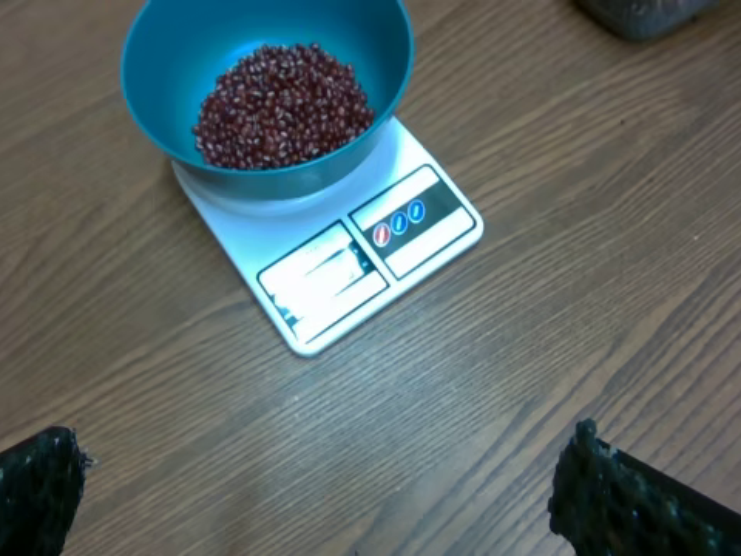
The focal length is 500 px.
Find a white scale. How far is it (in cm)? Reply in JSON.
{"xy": [332, 249], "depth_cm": 32.7}
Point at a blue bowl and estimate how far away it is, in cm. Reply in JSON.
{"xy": [192, 36], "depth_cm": 32.9}
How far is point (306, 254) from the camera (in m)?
0.326
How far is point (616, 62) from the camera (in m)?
0.389
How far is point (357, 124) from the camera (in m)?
0.325
